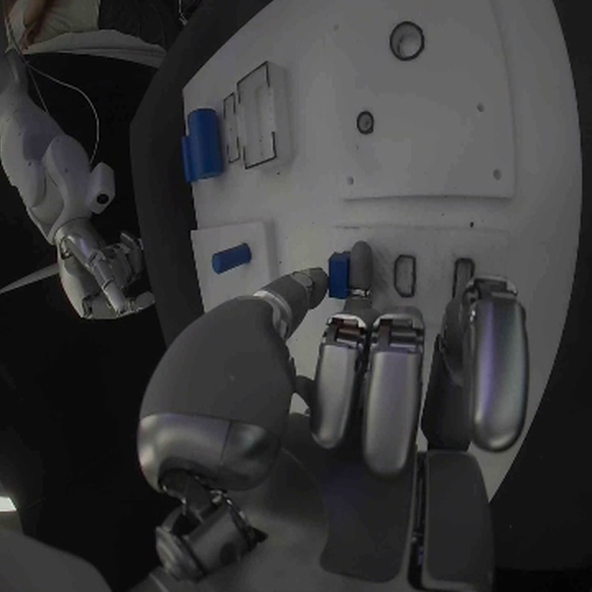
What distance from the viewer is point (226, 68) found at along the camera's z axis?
17.4 centimetres

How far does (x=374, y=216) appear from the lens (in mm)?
138

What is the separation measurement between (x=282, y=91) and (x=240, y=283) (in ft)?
0.489

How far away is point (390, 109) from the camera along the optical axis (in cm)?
10.5

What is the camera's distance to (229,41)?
0.162 meters

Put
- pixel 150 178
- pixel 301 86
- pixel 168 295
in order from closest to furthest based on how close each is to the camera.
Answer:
1. pixel 301 86
2. pixel 150 178
3. pixel 168 295

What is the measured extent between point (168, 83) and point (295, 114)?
10.33 inches

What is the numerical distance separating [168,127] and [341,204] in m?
0.300

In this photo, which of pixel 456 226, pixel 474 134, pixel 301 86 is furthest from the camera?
pixel 301 86

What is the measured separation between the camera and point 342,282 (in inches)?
5.32

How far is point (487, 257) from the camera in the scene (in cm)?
9.4

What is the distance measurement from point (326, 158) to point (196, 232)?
183 millimetres

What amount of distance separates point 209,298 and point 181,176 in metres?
0.146

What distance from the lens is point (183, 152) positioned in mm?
230

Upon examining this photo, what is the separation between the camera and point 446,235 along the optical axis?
0.350 ft

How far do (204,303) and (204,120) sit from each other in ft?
0.597

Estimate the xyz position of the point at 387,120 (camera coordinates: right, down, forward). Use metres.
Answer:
(0.053, -0.081, 0.108)

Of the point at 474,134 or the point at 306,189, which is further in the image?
the point at 306,189

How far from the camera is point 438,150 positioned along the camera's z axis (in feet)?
0.316

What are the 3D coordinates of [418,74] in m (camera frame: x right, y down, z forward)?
(0.068, -0.097, 0.088)

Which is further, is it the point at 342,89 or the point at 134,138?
the point at 134,138

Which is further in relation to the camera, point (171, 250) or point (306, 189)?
point (171, 250)

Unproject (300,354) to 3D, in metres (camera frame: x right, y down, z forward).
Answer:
(0.004, 0.046, 0.219)
